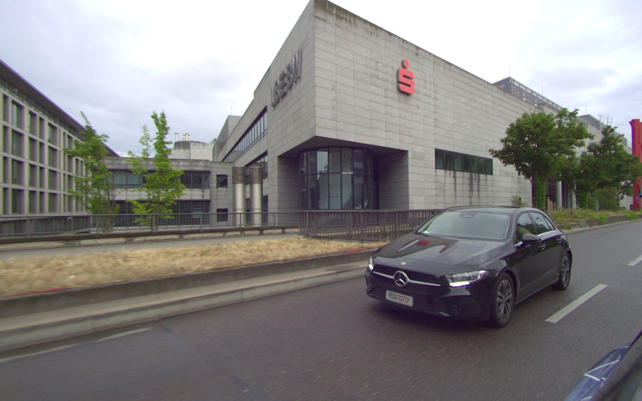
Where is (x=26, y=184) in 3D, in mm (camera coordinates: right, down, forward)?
(-40685, -2159, 47870)

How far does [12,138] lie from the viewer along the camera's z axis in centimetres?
4493

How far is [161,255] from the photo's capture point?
8.14m

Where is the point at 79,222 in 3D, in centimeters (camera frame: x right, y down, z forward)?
(-865, 76, 1248)

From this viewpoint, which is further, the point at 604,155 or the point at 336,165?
the point at 604,155

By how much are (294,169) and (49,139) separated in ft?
174

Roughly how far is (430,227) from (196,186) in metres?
48.9

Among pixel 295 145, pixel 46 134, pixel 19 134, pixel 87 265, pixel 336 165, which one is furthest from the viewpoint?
pixel 46 134

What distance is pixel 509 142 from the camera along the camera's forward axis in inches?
1078

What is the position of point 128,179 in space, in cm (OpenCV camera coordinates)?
(-2354, -242, 4281)

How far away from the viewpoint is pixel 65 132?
6424 cm

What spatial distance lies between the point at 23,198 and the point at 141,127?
4167 centimetres

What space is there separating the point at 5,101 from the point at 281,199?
41.3 metres

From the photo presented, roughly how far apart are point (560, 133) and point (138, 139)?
2764 cm

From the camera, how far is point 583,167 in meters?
35.1

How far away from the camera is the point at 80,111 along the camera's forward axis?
60.4ft

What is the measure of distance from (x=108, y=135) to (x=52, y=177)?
175 feet

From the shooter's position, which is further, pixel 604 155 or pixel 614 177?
pixel 614 177

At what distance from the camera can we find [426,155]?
26.3 m

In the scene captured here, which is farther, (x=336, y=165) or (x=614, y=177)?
(x=614, y=177)

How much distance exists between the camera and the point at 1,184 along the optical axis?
1625 inches

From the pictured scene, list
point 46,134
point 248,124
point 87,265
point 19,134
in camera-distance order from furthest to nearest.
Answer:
point 46,134
point 19,134
point 248,124
point 87,265

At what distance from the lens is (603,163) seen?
115 feet
